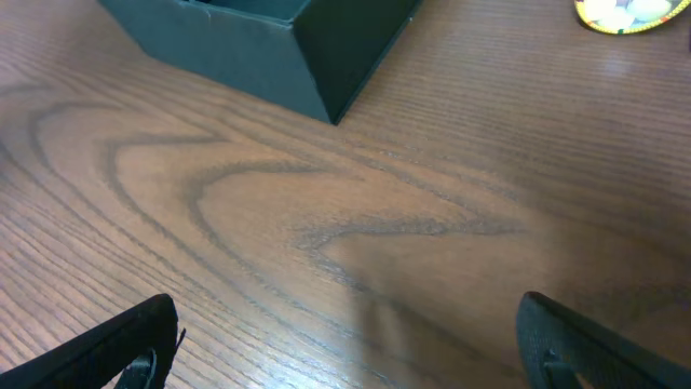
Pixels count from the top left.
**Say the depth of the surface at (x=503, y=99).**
approx. 20.9 cm

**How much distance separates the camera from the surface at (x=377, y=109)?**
approx. 22.8 cm

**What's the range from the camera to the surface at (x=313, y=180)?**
approx. 21.5 cm

